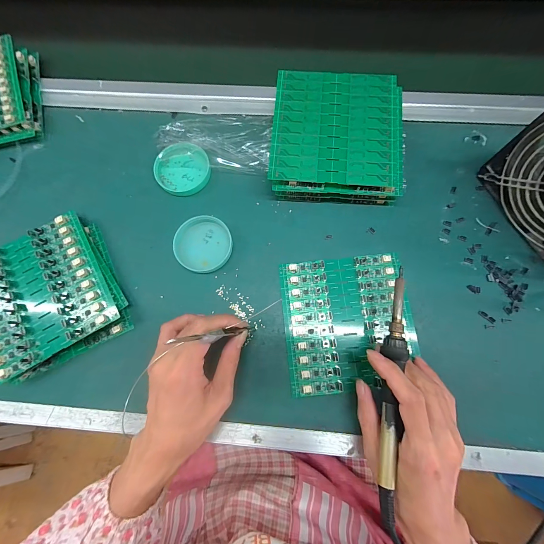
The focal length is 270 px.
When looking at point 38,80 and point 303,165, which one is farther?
point 38,80

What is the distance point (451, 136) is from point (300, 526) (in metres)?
0.498

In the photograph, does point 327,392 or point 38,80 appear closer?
point 327,392

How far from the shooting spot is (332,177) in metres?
0.287

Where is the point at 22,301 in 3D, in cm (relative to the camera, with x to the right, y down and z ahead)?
(-26.3, 3.1, 28.3)

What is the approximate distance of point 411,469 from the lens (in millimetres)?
204

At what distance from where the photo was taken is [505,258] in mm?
298

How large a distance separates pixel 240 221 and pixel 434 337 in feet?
0.812

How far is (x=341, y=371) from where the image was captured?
0.276 meters

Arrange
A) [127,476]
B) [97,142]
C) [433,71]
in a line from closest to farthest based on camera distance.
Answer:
[127,476], [97,142], [433,71]

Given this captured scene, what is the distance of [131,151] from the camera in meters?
0.351

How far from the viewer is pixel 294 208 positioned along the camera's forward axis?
32.2 centimetres

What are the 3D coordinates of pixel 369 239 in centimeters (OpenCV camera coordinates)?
(11.2, -3.8, 31.0)

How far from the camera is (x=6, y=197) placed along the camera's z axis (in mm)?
338

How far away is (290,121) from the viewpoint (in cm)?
30.1

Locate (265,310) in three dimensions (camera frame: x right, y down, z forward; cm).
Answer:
(-0.7, 4.2, 29.4)

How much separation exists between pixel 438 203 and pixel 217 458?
0.452m

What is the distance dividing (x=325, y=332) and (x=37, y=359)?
11.45 inches

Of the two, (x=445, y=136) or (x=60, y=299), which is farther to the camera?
(x=445, y=136)

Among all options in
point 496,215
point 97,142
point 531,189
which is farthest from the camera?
point 97,142

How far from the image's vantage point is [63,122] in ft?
1.187

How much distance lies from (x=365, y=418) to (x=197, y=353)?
159 millimetres

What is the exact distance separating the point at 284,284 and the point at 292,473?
253 millimetres
